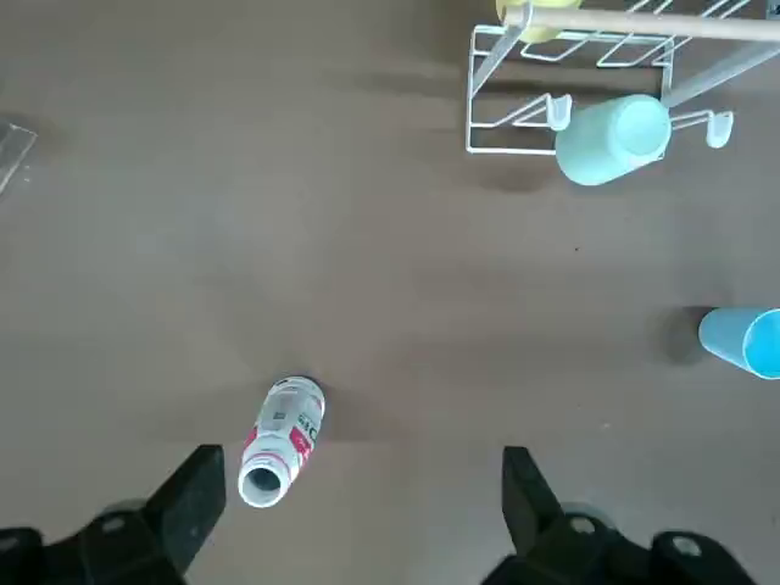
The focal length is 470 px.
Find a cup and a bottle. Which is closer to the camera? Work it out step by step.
Cup: pixel (744, 340), depth ~ 49.8 cm
Bottle: pixel (282, 440), depth ~ 40.1 cm
Comparison: 40.1 < 49.8
Answer: bottle
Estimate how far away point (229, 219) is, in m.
0.53
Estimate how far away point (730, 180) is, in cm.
55.8
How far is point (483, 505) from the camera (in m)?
0.59
